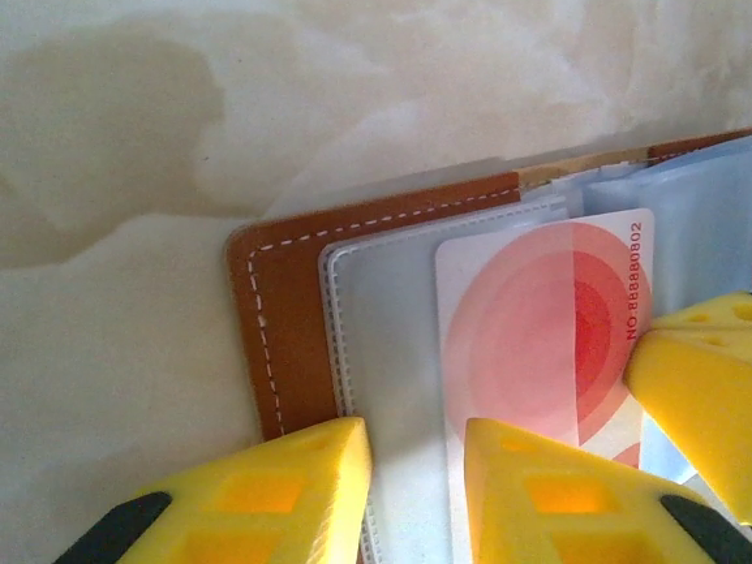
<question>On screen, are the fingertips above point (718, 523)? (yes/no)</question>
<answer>Yes</answer>
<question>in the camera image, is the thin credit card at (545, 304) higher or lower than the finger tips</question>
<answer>Higher</answer>
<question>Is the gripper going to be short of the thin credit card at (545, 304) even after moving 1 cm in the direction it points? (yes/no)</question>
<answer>Yes</answer>
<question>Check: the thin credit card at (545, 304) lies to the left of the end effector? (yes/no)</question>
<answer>No</answer>
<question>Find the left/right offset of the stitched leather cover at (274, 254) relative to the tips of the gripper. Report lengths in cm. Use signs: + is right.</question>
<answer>-2.2</answer>
